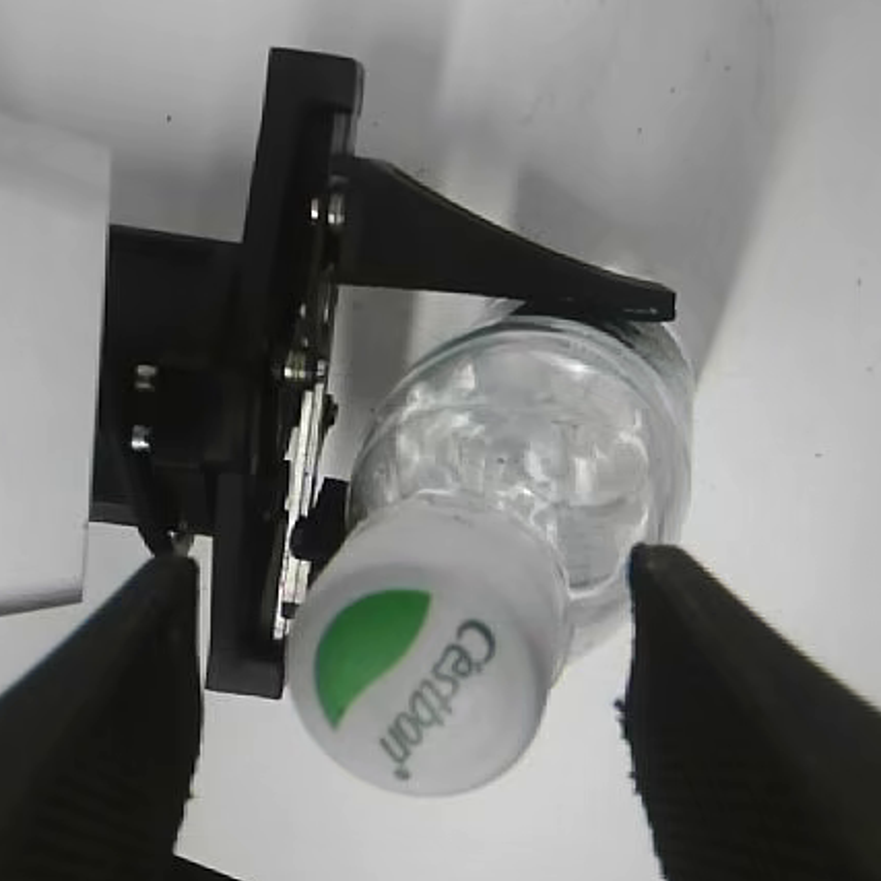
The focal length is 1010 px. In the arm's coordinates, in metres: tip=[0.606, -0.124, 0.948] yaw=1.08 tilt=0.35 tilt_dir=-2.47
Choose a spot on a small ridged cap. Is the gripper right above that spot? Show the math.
Small ridged cap: at (426, 673)
Going straight down, the gripper lands at: (414, 631)
Offset right in the picture ≈ 0.004 m
Offset up in the picture ≈ 0.000 m
Picture right, in the arm's axes = (cos(yaw), sin(yaw)) = (cos(1.08), sin(1.08)) = (0.471, 0.882)
Picture up, in the arm's axes = (-sin(yaw), cos(yaw)) = (-0.882, 0.471)
Move = offset right · picture right + offset up · picture up = 0.004 · (0.471, 0.882) + 0.000 · (-0.882, 0.471) = (0.002, 0.004) m
Target = tip + move = (0.606, -0.124) + (0.002, 0.004) = (0.608, -0.120) m
Distance to move = √(0.002² + 0.004²) = 0.004 m
Lined up (within 0.02 m)? 0.004 < 0.02, so yes
